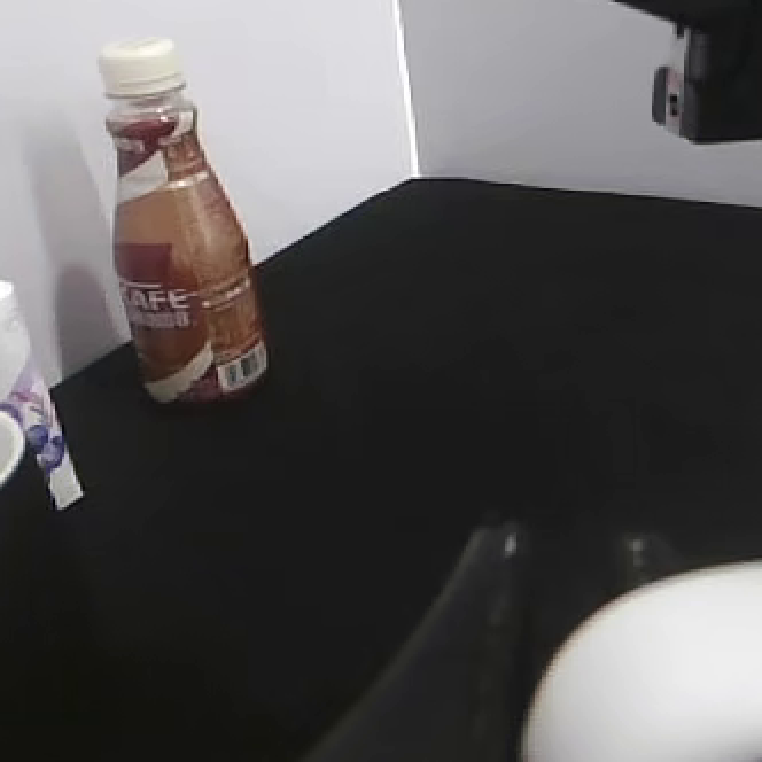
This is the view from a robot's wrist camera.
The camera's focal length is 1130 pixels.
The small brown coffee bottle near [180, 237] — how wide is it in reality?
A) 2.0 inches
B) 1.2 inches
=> A)
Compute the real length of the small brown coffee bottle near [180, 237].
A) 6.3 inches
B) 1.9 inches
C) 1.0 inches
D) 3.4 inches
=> A)
